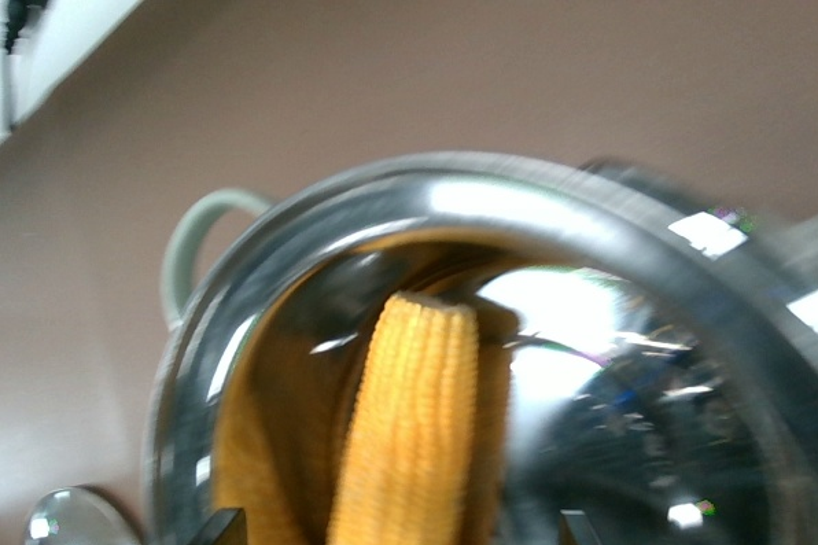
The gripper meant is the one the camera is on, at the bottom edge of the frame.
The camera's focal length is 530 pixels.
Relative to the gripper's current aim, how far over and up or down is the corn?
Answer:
Left 0.003 m, up 0.005 m.
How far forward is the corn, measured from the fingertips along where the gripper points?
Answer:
0.035 m.
